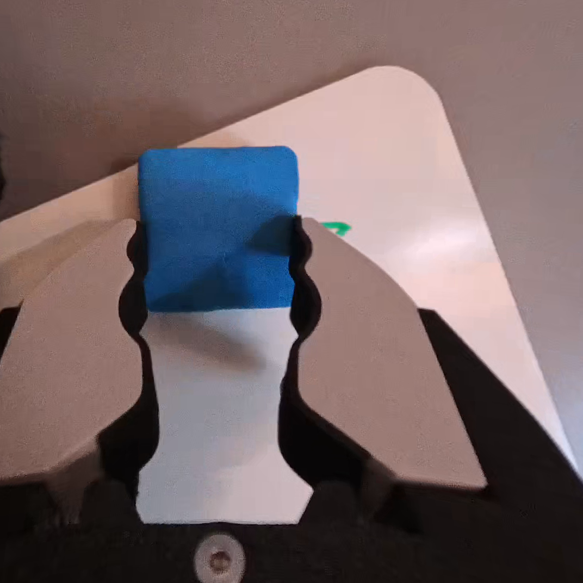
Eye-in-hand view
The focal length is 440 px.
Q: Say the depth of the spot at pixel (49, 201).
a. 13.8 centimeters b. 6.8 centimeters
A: a. 13.8 centimeters
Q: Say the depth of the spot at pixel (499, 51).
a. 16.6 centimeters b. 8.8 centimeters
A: a. 16.6 centimeters
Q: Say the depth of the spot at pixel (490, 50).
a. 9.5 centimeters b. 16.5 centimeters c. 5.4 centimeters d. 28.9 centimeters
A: b. 16.5 centimeters
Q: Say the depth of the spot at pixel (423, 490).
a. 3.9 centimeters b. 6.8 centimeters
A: b. 6.8 centimeters
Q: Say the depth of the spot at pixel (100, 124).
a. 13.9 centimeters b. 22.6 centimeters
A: a. 13.9 centimeters
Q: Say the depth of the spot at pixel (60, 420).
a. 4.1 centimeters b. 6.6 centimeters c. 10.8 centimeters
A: b. 6.6 centimeters
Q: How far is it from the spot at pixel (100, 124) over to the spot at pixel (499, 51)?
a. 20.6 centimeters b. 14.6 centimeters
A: b. 14.6 centimeters
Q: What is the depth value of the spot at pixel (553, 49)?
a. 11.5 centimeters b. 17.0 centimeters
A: b. 17.0 centimeters
